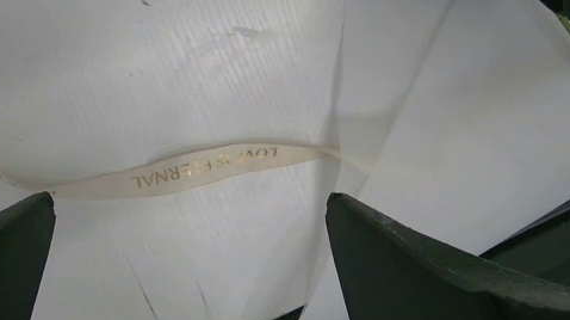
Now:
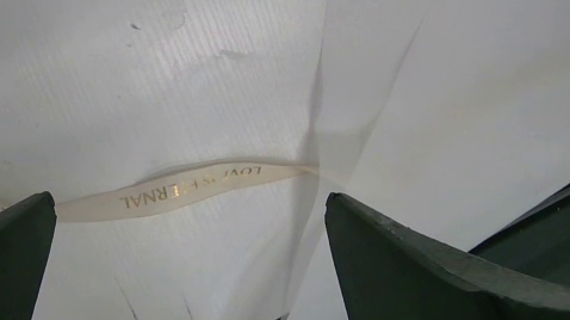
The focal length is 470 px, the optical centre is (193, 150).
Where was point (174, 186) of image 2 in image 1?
[187, 166]
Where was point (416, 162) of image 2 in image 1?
[445, 147]
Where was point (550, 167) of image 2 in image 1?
out of view
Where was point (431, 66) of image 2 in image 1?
[460, 44]
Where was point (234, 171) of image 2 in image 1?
[249, 152]
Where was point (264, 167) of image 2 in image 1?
[280, 149]
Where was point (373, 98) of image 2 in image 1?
[397, 78]
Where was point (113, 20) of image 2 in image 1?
out of view
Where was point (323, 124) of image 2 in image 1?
[343, 105]
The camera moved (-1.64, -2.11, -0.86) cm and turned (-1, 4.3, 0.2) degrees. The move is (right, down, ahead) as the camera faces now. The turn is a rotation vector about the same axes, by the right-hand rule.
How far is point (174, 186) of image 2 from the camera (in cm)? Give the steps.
In image 1: (187, 166)
Lens distortion: small
Without the rotation = (187, 166) rotated by (1, -4.3, -0.2) degrees = (152, 158)
Parallax in y = 158 - 186 = -28 px
Pixels from centre = 158 - 150 = 8 px
Depth = (focal length * move down - pixels from centre * move ahead) / parallax = (470 * (-2.11) - 8 * (-0.86)) / (-28) = (-991.7 - (-6.88)) / (-28) = -984.82 / (-28) = 35.2 cm
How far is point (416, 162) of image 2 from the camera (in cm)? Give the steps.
In image 1: (445, 147)
Lens distortion: small
Without the rotation = (445, 147) rotated by (1, -4.3, -0.2) degrees = (401, 138)
Parallax in y = 138 - 162 = -24 px
Pixels from centre = 138 - 150 = -12 px
Depth = (focal length * move down - pixels from centre * move ahead) / parallax = (470 * (-2.11) - (-12) * (-0.86)) / (-24) = (-991.7 - 10.32) / (-24) = -1002.02 / (-24) = 41.8 cm
